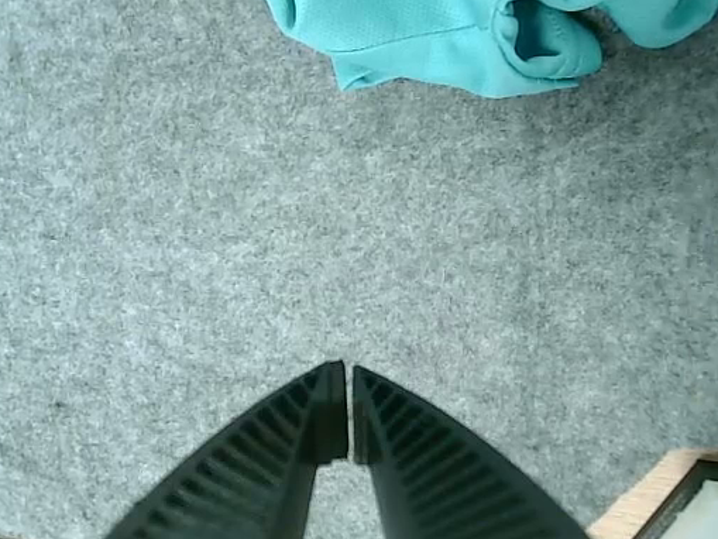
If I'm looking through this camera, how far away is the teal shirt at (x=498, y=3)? ~177 millimetres
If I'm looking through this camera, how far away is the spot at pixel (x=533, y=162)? ~224 millimetres
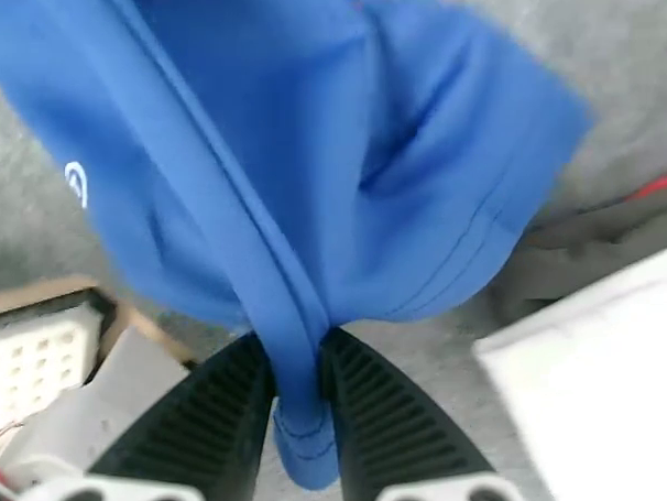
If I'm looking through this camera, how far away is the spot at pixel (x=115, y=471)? ~78 millimetres
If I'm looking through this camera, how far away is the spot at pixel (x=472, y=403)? ~256 millimetres
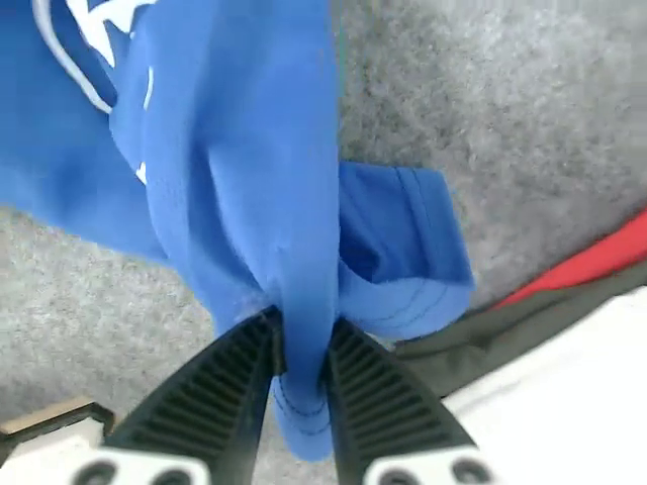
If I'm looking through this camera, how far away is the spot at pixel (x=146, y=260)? ~231 millimetres
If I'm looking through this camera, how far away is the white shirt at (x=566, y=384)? ~210 millimetres
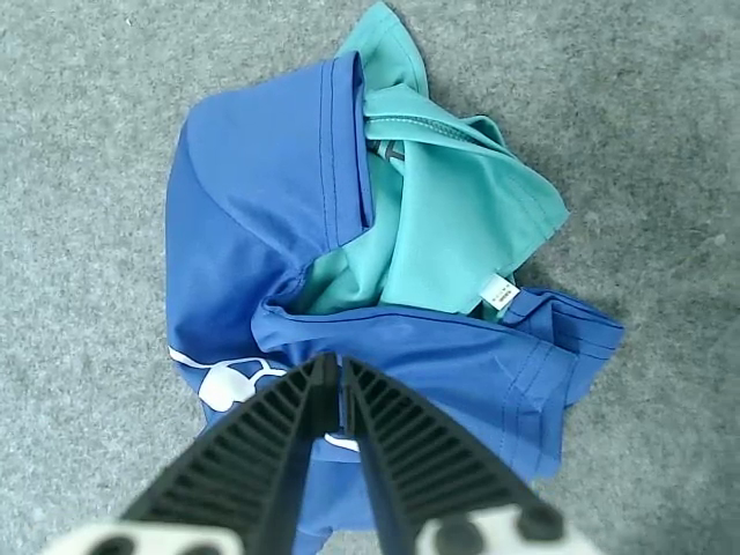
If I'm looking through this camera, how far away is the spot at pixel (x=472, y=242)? ~245 millimetres
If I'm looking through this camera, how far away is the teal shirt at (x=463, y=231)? ~244 millimetres
